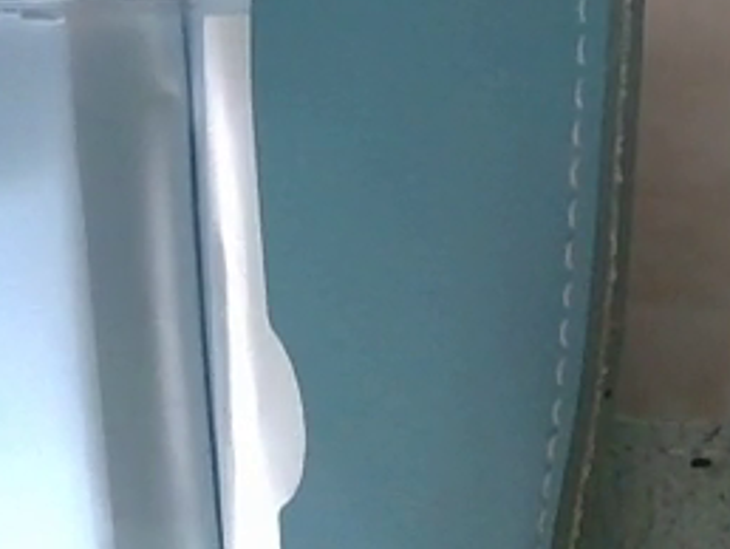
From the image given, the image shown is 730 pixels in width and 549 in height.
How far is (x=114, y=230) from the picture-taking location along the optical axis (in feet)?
0.456

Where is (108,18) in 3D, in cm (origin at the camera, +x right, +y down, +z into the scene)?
(-3.0, -3.0, 13.7)

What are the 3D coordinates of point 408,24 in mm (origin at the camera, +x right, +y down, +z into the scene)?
(5, -26, 118)

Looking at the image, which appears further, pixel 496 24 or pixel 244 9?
pixel 244 9

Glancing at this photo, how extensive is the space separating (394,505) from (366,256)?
2.7 centimetres

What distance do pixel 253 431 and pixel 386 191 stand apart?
3.6cm

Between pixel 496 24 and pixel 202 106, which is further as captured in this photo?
pixel 202 106

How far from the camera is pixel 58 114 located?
0.451ft

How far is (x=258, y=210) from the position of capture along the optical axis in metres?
0.135

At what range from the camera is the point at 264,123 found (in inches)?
5.23

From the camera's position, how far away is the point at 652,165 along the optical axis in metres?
0.113

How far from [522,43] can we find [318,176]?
3.1 cm

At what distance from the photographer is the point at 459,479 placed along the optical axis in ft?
0.381

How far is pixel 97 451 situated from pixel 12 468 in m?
0.012

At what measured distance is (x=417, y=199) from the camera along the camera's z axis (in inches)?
4.61

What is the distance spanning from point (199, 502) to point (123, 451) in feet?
0.037

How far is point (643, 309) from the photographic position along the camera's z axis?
0.116 m

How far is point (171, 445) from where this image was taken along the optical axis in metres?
0.142

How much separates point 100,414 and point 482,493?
52mm

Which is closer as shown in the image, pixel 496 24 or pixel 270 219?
pixel 496 24

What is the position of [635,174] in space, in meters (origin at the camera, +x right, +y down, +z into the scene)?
(0.027, -0.010, 0.111)
